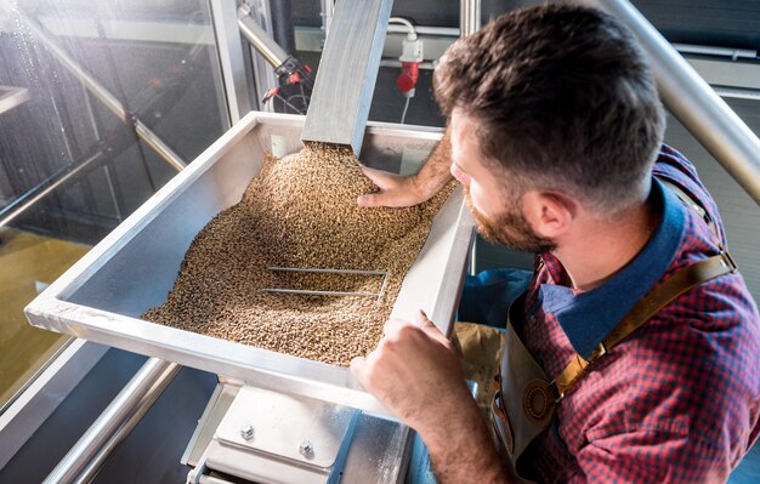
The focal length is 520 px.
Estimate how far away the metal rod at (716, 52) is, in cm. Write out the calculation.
Opposite edges: (675, 49), (759, 56)
Physical size ≈ 27.4 cm
Size in the image = √((759 − 675)² + (56 − 49)²) = 84 px
Distance from the camera = focal length × physical size / size in the image = 520 × 27.4 / 84 = 169.6 cm
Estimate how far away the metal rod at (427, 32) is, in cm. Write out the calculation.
Opposite edges: (387, 29), (459, 33)
Physical size ≈ 25.9 cm
Size in the image = √((459 − 387)² + (33 − 29)²) = 72 px
Distance from the camera = focal length × physical size / size in the image = 520 × 25.9 / 72 = 187.1 cm
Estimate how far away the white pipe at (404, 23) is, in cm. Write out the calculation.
Opposite edges: (391, 17), (416, 39)
Physical size ≈ 11.8 cm
Size in the image = √((416 − 391)² + (39 − 17)²) = 33 px
Distance from the camera = focal length × physical size / size in the image = 520 × 11.8 / 33 = 185.9 cm
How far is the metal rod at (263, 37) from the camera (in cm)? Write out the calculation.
Opposite edges: (237, 10), (282, 65)
Physical size ≈ 19.2 cm
Size in the image = √((282 − 237)² + (65 − 10)²) = 71 px
Distance from the camera = focal length × physical size / size in the image = 520 × 19.2 / 71 = 140.6 cm
